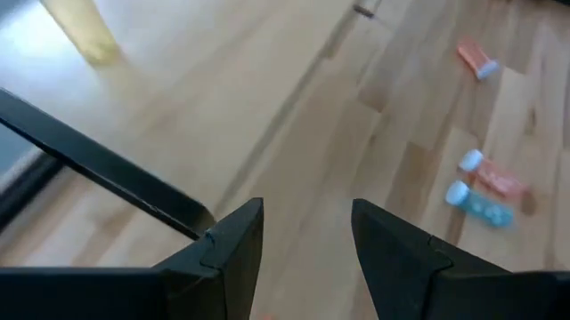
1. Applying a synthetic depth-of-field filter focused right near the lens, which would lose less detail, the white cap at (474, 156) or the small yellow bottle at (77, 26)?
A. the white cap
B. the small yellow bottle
B.
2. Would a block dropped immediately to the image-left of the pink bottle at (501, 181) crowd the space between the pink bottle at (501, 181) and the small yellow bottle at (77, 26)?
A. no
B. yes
B.
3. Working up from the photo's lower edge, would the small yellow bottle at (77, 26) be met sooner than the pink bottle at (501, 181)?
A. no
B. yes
A.
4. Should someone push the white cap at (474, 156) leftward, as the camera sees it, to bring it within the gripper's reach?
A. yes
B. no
A.
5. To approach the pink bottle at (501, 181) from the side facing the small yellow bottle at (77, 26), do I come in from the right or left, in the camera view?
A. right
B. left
B.
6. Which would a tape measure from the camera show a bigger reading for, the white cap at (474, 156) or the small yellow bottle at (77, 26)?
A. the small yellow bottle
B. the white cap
B.
